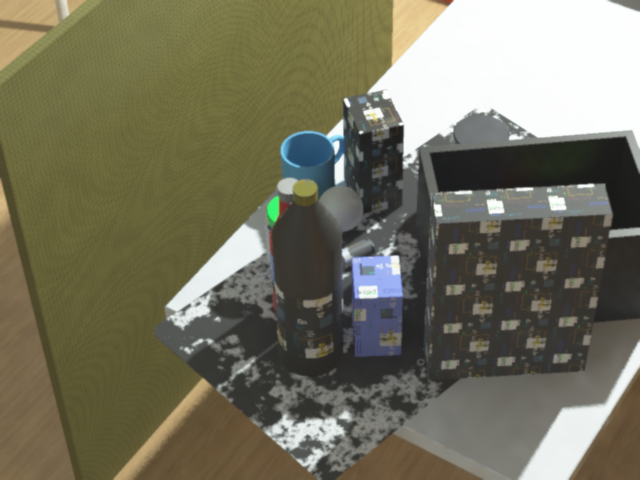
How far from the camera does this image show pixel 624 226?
2064mm

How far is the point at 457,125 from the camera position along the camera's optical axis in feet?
6.869

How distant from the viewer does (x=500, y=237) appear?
1747 millimetres

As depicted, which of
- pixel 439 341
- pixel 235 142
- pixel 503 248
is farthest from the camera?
pixel 235 142

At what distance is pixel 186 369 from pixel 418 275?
2.674 feet

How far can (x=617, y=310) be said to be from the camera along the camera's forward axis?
199.1 centimetres

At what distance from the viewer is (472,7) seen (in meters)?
2.500

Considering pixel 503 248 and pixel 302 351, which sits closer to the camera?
pixel 503 248

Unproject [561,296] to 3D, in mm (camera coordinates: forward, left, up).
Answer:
(1832, -304, -71)

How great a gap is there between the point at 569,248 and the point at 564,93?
62.9 cm

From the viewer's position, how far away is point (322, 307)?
1.853m

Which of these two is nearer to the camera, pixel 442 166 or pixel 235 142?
pixel 442 166

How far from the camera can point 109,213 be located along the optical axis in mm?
2302

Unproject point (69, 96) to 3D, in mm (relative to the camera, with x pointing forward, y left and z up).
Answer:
(2085, 359, 206)

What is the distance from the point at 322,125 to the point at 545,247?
3.757ft

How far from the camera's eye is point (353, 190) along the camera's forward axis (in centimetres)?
211.6

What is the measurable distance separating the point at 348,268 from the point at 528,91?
48.4 centimetres
